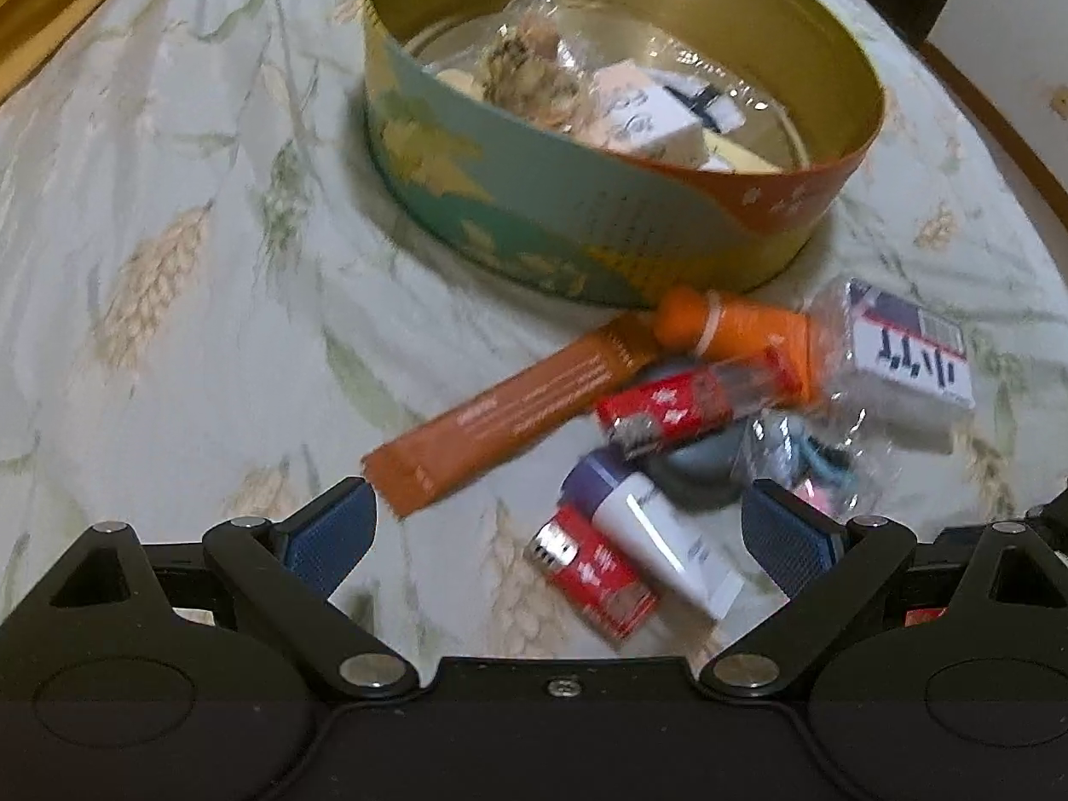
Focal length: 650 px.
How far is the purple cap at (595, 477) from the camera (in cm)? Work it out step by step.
Actual size ≈ 2.3 cm
Edges: (570, 504), (618, 455)
Size in the image = √((618 - 570)² + (504 - 455)²) = 69 px
Distance from the camera = focal length × actual size / size in the image = 650 × 2.3 / 69 = 21.7 cm
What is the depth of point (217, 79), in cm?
29.5
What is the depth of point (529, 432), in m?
0.230
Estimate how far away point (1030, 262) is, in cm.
37.7
